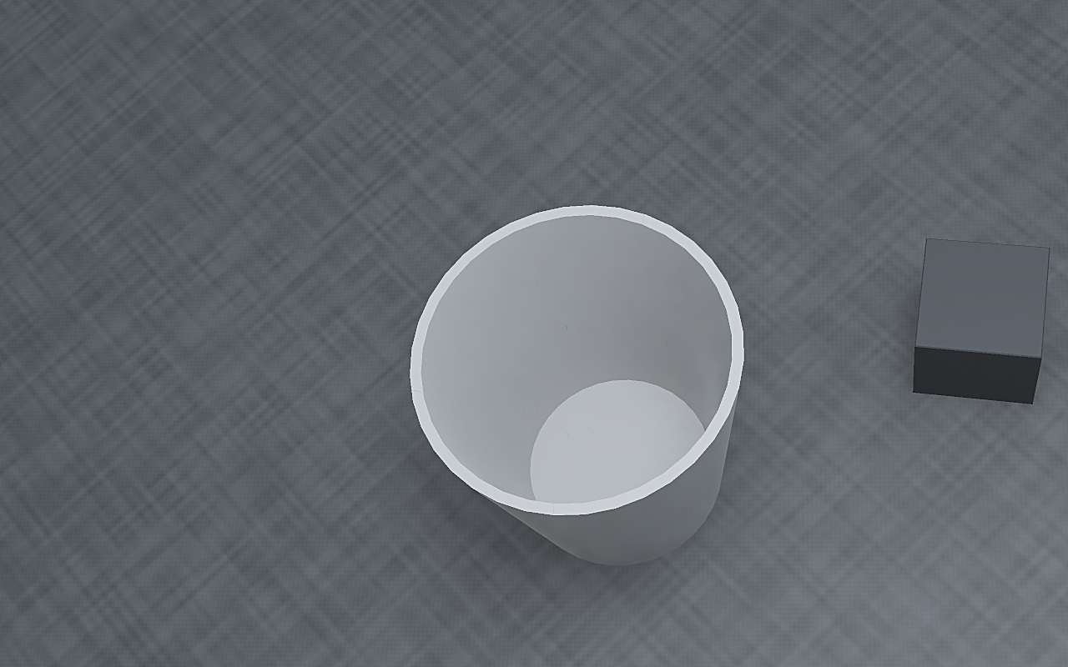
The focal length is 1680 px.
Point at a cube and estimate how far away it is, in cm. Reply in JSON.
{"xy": [980, 320], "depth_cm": 47.3}
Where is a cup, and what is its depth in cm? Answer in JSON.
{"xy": [584, 378], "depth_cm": 51.6}
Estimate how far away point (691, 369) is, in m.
0.491
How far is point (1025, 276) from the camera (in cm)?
47.5
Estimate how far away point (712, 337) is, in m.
0.458
